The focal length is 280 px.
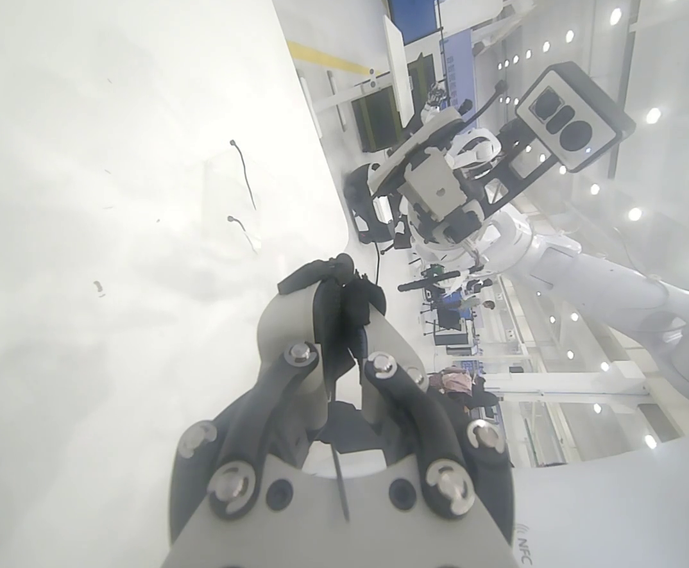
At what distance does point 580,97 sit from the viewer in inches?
6.90

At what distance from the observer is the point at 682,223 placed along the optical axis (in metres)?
3.481

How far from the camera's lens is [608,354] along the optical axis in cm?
409.3

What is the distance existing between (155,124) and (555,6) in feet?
24.454

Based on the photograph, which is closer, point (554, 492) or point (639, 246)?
point (554, 492)

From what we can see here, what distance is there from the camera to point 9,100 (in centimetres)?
18.3

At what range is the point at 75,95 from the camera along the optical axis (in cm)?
21.7

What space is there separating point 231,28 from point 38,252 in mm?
398

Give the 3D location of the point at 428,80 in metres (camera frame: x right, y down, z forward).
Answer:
(0.792, -1.912, 2.732)

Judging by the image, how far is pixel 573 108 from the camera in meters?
0.180

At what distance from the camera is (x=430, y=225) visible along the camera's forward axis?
0.650ft

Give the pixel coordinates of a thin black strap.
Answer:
[340, 481]

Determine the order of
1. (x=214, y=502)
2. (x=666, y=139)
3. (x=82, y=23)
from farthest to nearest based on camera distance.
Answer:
1. (x=666, y=139)
2. (x=82, y=23)
3. (x=214, y=502)

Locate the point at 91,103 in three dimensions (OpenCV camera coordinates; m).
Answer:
(-0.193, -0.138, 0.225)

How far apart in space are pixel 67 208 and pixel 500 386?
5.214 meters

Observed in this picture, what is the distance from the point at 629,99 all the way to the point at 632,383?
392.2 centimetres

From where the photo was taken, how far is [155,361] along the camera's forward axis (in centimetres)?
23.9

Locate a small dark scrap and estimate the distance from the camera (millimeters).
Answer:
[100,291], 211 millimeters

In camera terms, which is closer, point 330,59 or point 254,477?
point 254,477
